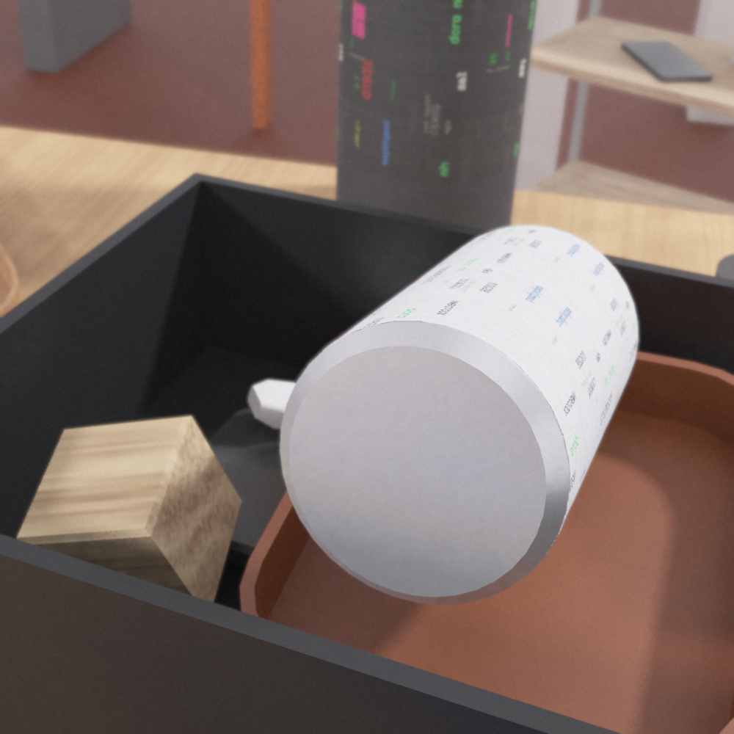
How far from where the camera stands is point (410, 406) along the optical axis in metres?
0.237

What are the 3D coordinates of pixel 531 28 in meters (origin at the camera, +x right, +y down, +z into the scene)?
(0.072, -0.149, 0.495)

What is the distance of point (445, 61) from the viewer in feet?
1.561

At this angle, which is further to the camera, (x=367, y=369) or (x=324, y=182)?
(x=324, y=182)

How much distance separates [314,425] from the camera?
0.246 meters

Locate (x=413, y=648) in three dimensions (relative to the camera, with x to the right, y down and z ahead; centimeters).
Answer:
(1.2, 7.4, 29.6)

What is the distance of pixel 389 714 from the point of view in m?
0.224

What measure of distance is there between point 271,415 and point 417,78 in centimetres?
18.5

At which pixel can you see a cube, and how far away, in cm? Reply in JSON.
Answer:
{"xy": [138, 503], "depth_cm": 28.8}

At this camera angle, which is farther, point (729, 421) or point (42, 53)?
point (42, 53)

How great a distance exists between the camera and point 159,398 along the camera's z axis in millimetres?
421

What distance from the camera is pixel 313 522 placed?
0.254 m

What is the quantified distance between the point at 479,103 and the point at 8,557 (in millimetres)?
318

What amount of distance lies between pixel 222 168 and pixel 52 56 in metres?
2.936

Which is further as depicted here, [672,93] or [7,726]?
[672,93]

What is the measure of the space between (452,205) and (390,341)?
0.947ft

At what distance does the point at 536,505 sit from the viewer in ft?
0.767

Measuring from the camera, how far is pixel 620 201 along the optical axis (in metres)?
1.616
